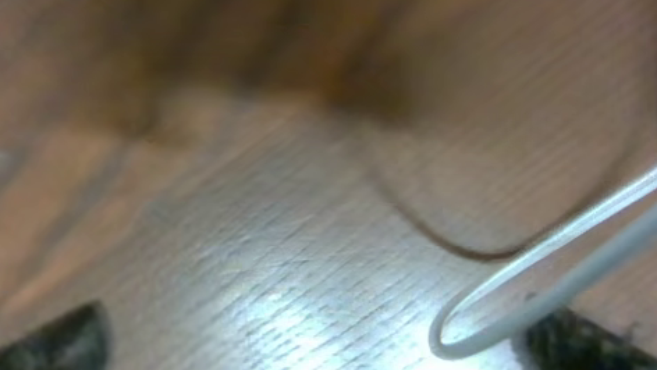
Operator: the depth at the spot at pixel 480,41? Tell me briefly.
Robot: About 13.8 centimetres.
Operator: What distance separates the spot at pixel 563,167 from the camera? Tell me briefly.
Robot: It's roughly 14.8 centimetres from the lens.
Operator: Roughly how far is the spot at pixel 625,85 from the spot at pixel 429,124 in the actual scene? Tell me briefly.
Robot: It comes to 6.1 centimetres.
Operator: How far is the spot at pixel 650,11 to the spot at pixel 646,312? Tell me briefly.
Robot: Straight line: 9.9 centimetres.
Operator: How far is the spot at pixel 429,124 from where the picture was taken? Tell me briefly.
Robot: Its depth is about 14.3 centimetres.
Operator: Tell me the distance from the viewpoint to the spot at pixel 650,11. Tell me briefly.
Robot: Roughly 13.8 centimetres from the viewpoint.
Operator: Could you estimate how far the spot at pixel 646,312 is from the camera? Tell me briefly.
Robot: Estimated at 16.1 centimetres.
